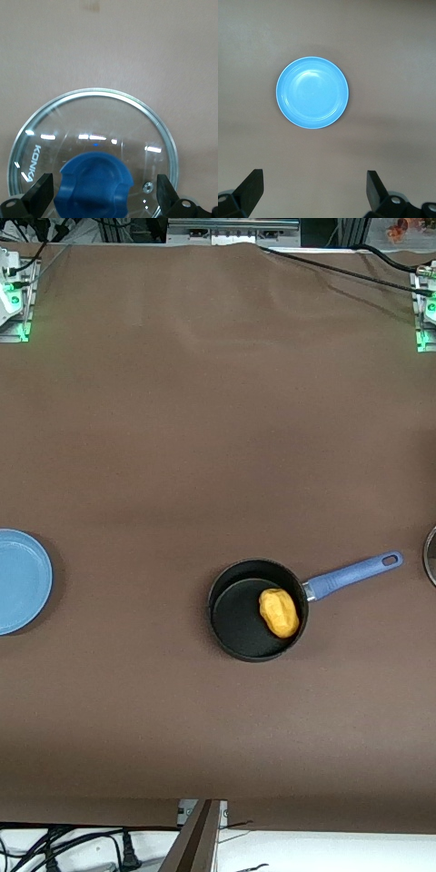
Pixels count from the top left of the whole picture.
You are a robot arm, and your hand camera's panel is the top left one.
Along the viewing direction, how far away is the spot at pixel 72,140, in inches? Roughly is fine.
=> ~7 inches
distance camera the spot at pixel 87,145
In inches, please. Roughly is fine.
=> ~7 inches
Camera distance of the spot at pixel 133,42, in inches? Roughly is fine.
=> ~8 inches
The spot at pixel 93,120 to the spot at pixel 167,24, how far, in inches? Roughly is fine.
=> ~5 inches
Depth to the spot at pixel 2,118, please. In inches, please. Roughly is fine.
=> ~7 inches
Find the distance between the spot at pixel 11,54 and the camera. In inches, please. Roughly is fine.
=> ~7 inches
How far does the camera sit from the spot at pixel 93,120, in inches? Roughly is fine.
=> ~7 inches
